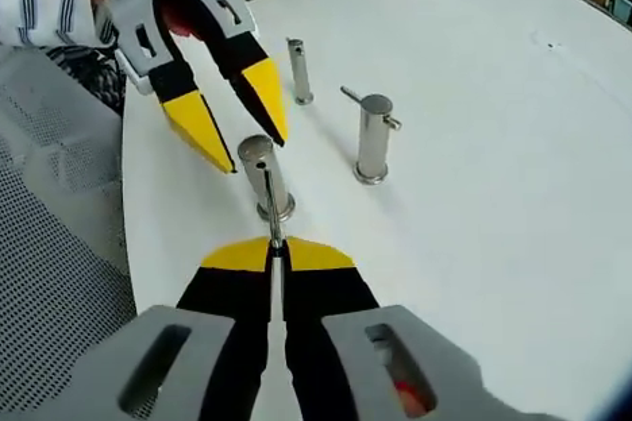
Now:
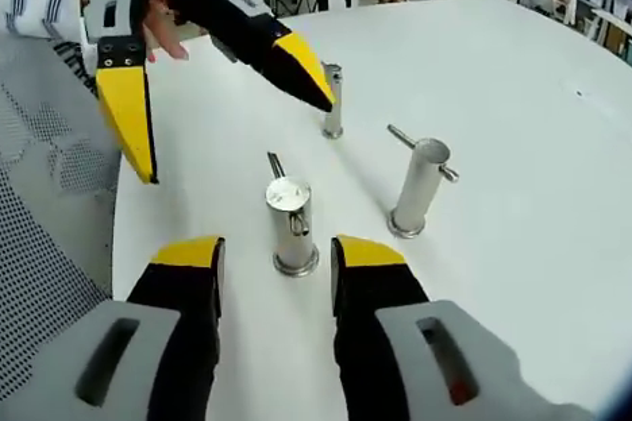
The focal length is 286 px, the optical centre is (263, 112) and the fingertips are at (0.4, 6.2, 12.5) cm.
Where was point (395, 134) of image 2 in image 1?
[347, 94]
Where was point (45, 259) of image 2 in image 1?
[64, 248]
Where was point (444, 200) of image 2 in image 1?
[401, 147]
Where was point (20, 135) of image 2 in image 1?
[29, 139]
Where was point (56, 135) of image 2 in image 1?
[59, 134]
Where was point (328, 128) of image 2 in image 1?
[300, 96]
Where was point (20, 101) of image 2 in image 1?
[27, 109]
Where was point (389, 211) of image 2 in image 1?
[355, 161]
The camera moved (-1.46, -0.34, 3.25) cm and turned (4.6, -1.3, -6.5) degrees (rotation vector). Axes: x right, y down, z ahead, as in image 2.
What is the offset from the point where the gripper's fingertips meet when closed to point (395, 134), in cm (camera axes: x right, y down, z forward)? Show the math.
Same point in image 1: (347, 94)
Lens distortion: too large to triangulate
Estimated depth: about 14.9 cm
Right of the camera: about 7.4 cm
Down from the camera: about 1.2 cm
From the fingertips = (right, down, depth) - fingertips = (7.4, 1.2, 14.9) - (0.4, 6.2, 12.5) = (7.0, -5.0, 2.4) cm
Between the fingers? no
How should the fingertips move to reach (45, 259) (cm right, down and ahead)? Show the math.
Same point in image 1: (64, 248)
Lens distortion: too large to triangulate
Estimated depth: about 14.1 cm
Right of the camera: about -15.9 cm
Down from the camera: about 10.7 cm
From the fingertips = (right, down, depth) - fingertips = (-15.9, 10.7, 14.1) - (0.4, 6.2, 12.5) = (-16.3, 4.5, 1.6) cm
Between the fingers? no
